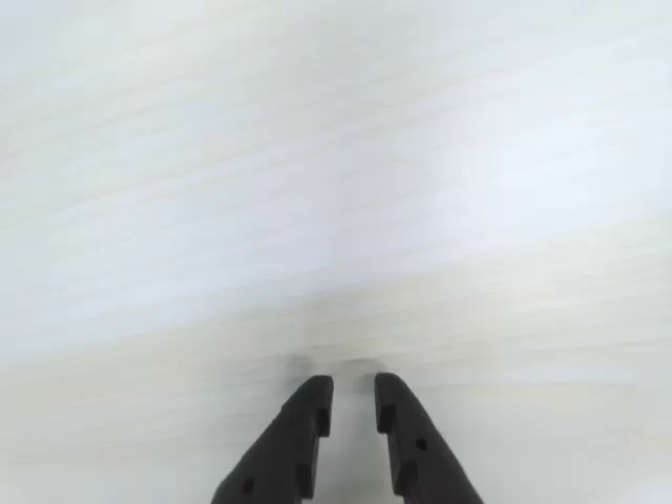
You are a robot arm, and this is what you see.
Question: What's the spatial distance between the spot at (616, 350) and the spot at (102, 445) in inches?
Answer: 7.7 in.

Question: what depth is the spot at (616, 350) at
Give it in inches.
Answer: 4.7 in.

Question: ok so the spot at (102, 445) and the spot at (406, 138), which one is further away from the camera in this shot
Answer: The spot at (102, 445).

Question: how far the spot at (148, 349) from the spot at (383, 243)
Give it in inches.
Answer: 4.0 in.

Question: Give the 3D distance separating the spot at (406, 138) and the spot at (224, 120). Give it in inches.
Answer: 2.7 in.

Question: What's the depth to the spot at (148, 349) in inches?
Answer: 5.8 in.

